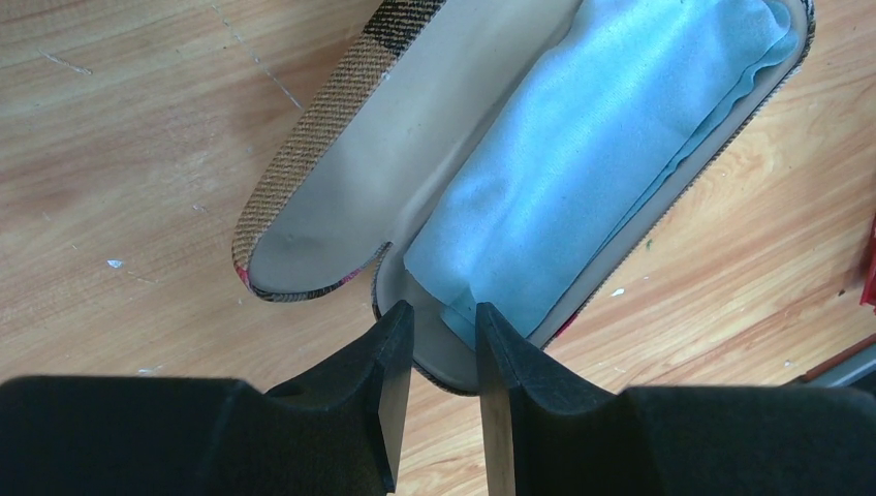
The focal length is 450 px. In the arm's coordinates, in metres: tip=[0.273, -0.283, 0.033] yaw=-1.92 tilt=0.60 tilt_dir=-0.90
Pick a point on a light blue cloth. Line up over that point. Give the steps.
Light blue cloth: at (622, 98)
Going straight down, the gripper lands at: (443, 307)
Offset right in the picture ≈ 0.058 m
Offset up in the picture ≈ 0.067 m
Picture right, in the arm's axes = (cos(yaw), sin(yaw)) = (cos(-1.92), sin(-1.92)) = (-0.342, -0.940)
Picture up, in the arm's axes = (-sin(yaw), cos(yaw)) = (0.940, -0.342)
Move = offset right × picture right + offset up × picture up = 0.058 × (-0.342, -0.940) + 0.067 × (0.940, -0.342) = (0.043, -0.077) m
New position = tip + move = (0.273, -0.283) + (0.043, -0.077) = (0.316, -0.360) m
Length of the move = √(0.043² + (-0.077)²) = 0.088 m
Lined up already (within 0.02 m)? 0.088 ≥ 0.02, so no
